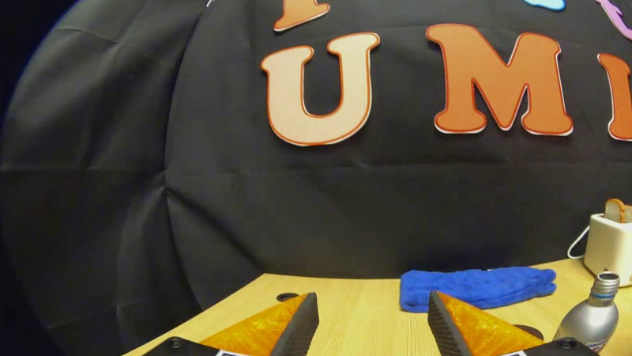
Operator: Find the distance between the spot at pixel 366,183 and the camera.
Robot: 594 millimetres
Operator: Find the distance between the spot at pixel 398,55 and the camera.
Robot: 530 millimetres
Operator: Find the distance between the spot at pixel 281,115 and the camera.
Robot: 646 millimetres
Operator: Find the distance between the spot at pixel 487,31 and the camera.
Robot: 432 millimetres
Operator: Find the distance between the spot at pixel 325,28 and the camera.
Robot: 593 millimetres
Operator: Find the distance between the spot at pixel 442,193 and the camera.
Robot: 529 millimetres
